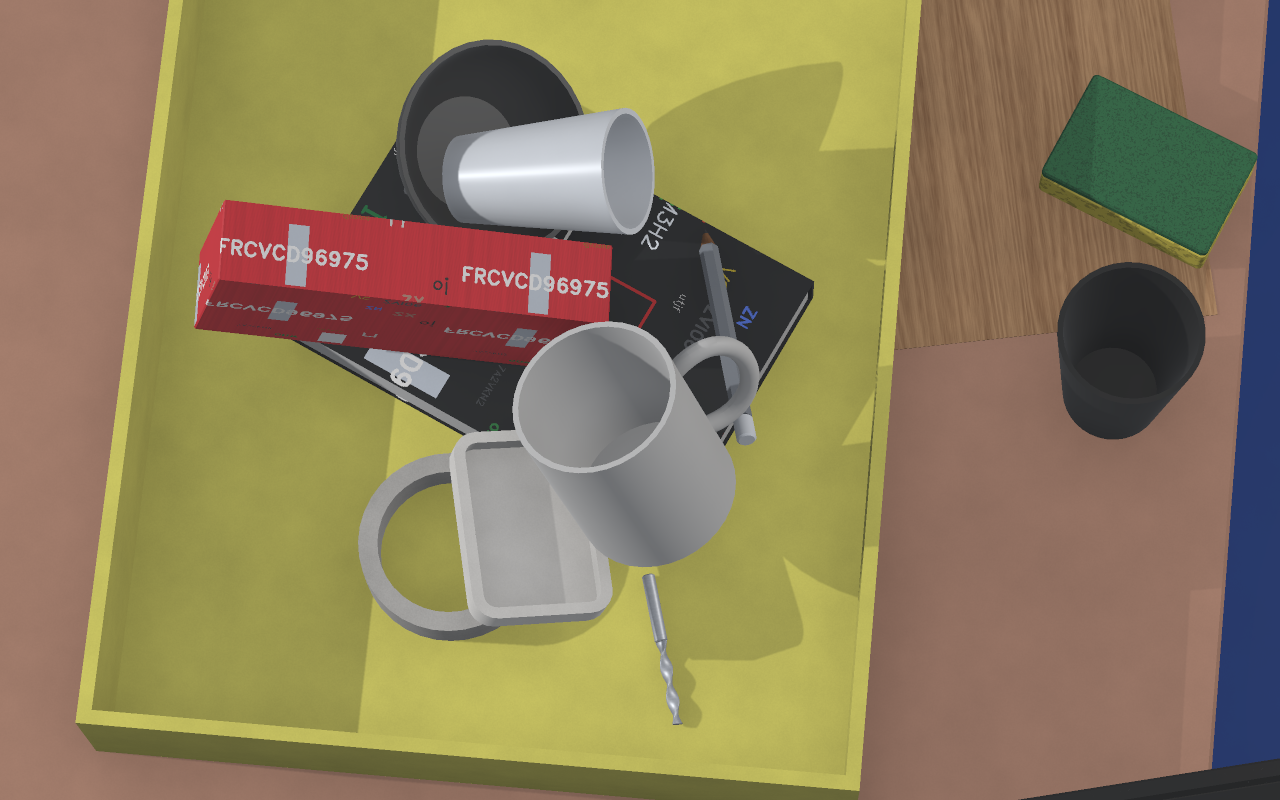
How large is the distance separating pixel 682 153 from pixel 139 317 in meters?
0.31

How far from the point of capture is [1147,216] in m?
2.26

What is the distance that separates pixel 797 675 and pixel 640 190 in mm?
268

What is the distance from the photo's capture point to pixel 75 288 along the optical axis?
2.29 m

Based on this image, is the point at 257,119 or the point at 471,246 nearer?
the point at 471,246

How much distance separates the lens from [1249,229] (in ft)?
7.51

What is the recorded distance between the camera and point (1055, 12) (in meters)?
2.32

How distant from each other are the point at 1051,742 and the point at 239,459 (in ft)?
1.50

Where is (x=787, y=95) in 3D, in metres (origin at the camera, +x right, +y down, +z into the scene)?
(0.081, -0.167, 2.311)

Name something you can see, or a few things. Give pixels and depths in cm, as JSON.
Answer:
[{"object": "tray", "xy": [520, 539], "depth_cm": 219.7}, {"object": "sponge", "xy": [1147, 171], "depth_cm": 226.6}]

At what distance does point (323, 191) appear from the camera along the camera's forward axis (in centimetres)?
230.1

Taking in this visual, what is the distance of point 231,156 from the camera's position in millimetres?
2307

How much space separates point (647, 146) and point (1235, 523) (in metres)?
0.89

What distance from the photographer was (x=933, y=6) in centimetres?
232.6

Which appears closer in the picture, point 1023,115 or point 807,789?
point 807,789

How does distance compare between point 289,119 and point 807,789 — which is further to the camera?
point 289,119

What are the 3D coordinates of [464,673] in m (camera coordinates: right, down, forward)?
(-0.093, 0.144, 2.227)

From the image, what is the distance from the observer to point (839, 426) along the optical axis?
7.413 feet
